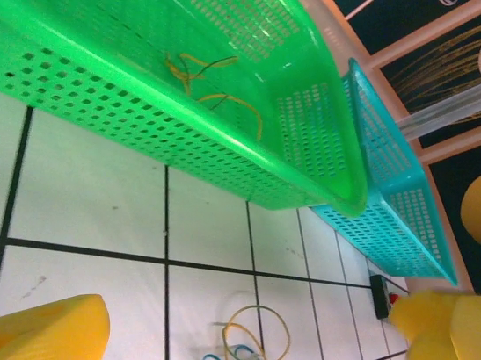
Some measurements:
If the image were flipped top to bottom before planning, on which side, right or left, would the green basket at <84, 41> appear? left
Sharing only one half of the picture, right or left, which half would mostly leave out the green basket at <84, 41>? right
